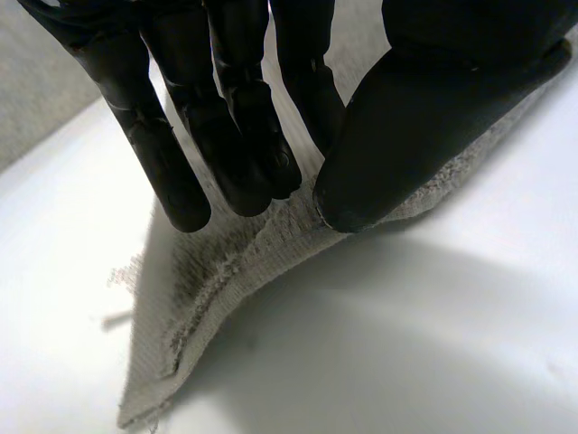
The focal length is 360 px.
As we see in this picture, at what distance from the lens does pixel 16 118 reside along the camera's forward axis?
527 mm

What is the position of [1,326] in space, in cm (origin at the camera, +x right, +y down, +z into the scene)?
(-18.4, 6.8, 22.4)

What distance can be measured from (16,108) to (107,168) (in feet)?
1.085

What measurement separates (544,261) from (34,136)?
0.659 metres

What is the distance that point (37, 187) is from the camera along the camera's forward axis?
0.385 meters

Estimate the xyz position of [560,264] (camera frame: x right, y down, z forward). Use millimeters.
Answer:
(104, 17, 136)

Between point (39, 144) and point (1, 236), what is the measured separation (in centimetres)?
29.2

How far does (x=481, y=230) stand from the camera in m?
0.155

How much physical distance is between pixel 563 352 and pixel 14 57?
688mm

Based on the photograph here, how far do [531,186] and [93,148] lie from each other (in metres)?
0.404

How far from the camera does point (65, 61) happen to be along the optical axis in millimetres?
552

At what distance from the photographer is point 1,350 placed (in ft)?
0.693

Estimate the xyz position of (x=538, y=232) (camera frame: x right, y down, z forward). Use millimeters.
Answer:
(104, 5, 147)

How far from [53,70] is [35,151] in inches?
5.21

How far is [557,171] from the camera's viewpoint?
0.164 meters

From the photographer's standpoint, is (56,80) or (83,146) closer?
(83,146)

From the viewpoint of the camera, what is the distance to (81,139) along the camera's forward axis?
0.444m

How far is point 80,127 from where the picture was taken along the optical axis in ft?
1.633

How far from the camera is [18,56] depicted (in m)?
0.513
